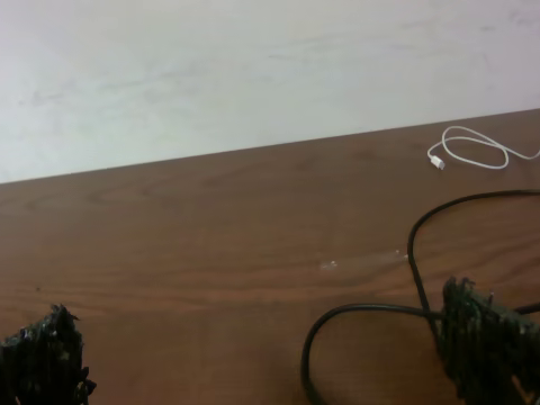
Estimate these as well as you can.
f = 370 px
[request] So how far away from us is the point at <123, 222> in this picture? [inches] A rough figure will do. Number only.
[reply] 19
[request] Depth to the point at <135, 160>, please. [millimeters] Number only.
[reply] 641
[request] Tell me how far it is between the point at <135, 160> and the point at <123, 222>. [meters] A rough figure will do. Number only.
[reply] 0.19
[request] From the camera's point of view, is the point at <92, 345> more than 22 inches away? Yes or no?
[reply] No.
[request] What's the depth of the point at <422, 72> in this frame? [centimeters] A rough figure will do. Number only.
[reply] 56
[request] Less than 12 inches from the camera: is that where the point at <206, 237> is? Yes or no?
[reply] No.
